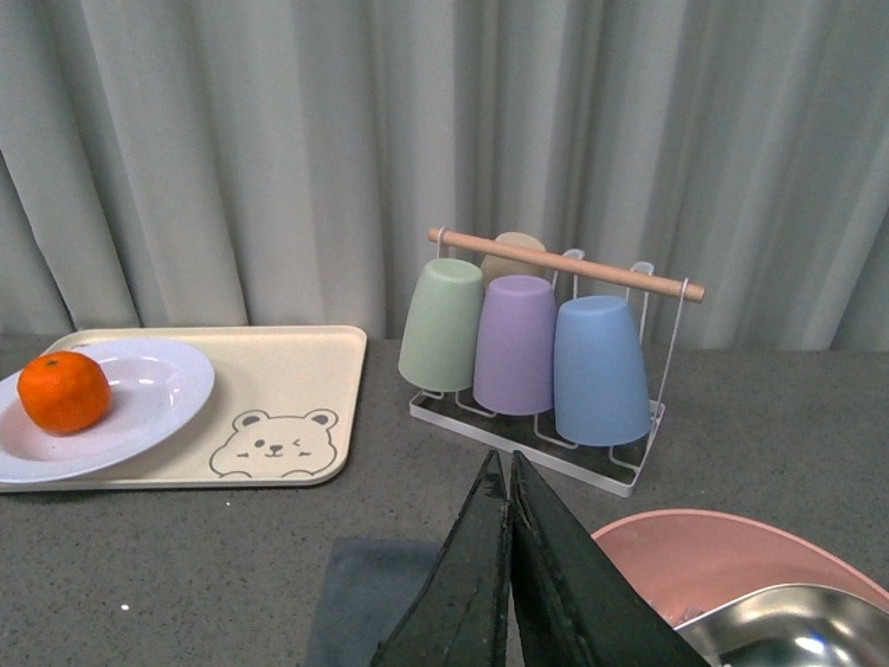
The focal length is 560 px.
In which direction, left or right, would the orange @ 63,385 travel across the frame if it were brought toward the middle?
Right

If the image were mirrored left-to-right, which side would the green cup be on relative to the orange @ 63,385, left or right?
Left

